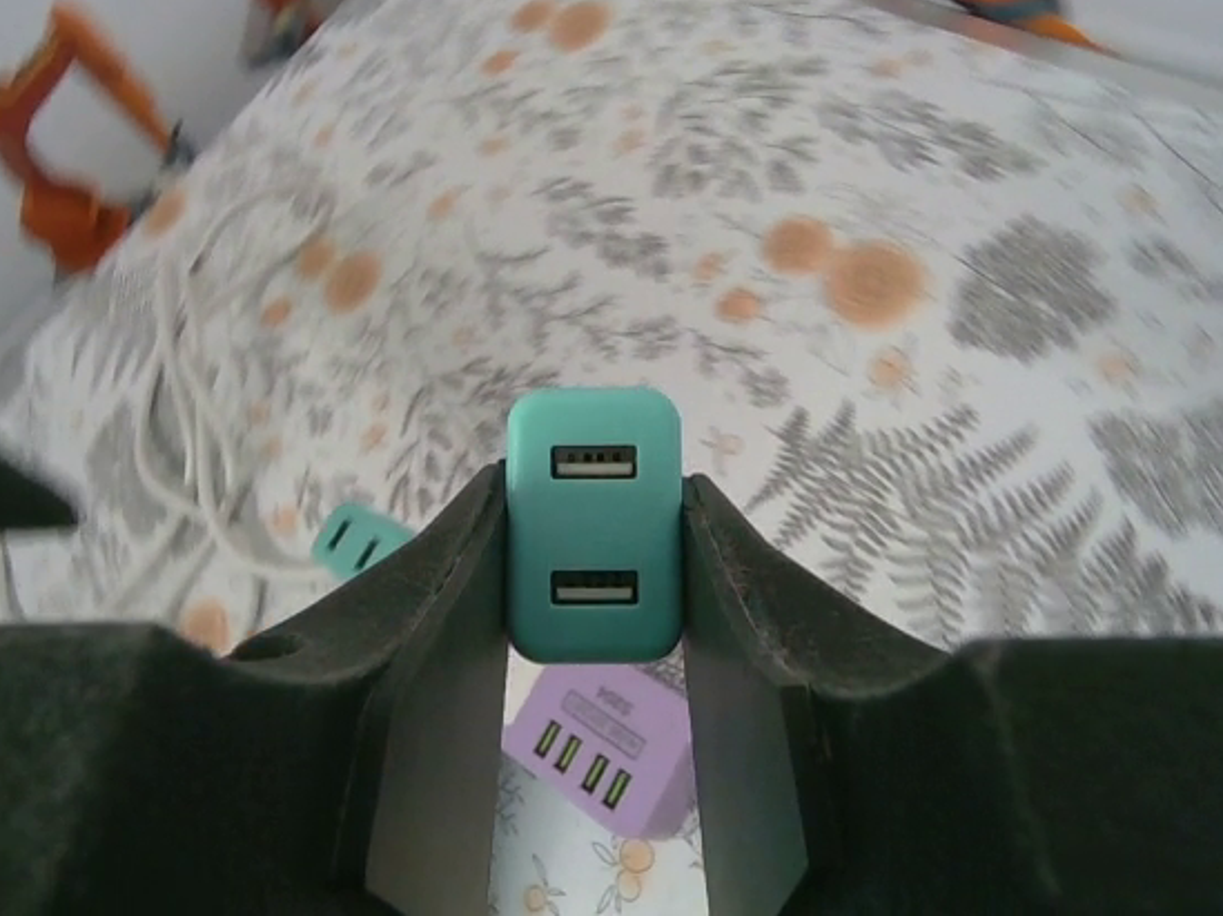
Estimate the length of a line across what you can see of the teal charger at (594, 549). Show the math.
Real size ~ 3.9 cm
Endpoints: (594, 391), (594, 660)
Size in the image = 660 - 391 = 269 px
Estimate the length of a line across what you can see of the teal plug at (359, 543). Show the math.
Real size ~ 2.6 cm
Endpoints: (337, 576), (378, 515)
Size in the image = sqrt((378 - 337)**2 + (576 - 515)**2) = 73 px
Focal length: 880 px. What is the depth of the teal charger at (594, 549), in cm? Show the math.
Depth = focal length * real size / size in the image = 880 * 3.9 / 269 = 12.8 cm
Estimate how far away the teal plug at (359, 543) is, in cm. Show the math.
Depth = focal length * real size / size in the image = 880 * 2.6 / 73 = 31.3 cm
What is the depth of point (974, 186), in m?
0.368
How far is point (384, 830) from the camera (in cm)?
6.1
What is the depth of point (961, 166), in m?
0.375
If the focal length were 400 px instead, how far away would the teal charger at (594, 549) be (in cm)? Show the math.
Depth = focal length * real size / size in the image = 400 * 3.9 / 269 = 5.8 cm
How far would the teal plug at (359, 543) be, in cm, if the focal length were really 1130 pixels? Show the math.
Depth = focal length * real size / size in the image = 1130 * 2.6 / 73 = 40.2 cm
